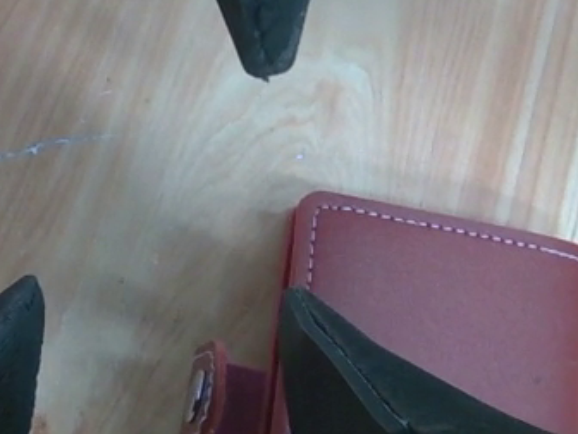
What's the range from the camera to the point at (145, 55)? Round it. 18 cm.
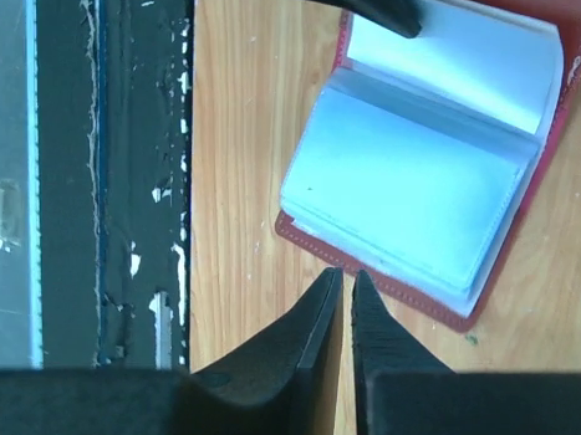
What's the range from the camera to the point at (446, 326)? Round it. 22 cm.
